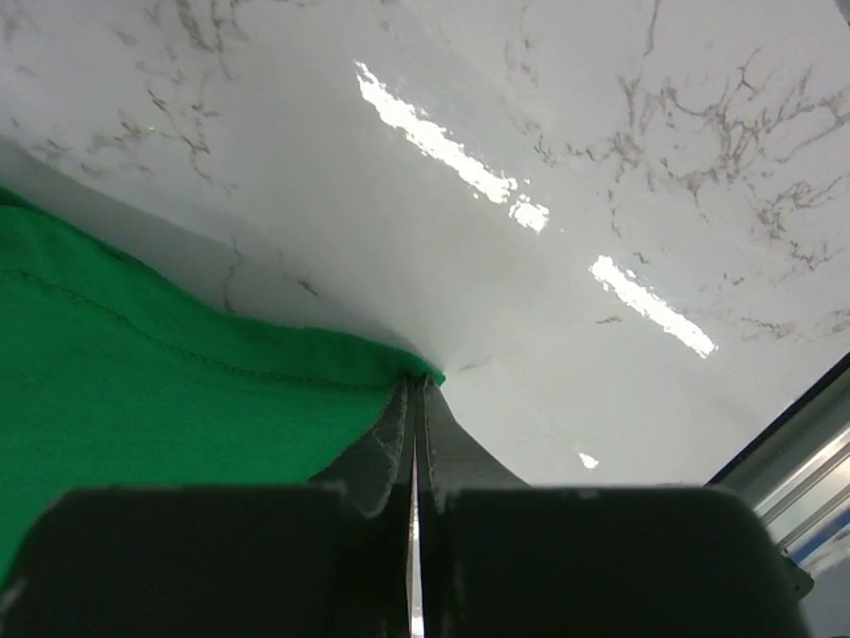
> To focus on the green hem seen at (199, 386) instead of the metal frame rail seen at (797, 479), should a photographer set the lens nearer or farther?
Nearer.
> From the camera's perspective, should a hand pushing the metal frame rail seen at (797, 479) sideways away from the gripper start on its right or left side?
Left.
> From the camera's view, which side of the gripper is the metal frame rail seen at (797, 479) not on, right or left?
Left.
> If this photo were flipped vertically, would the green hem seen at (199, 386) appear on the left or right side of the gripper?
Left.
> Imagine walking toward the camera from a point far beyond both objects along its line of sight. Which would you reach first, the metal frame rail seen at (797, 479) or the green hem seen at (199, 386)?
The metal frame rail.
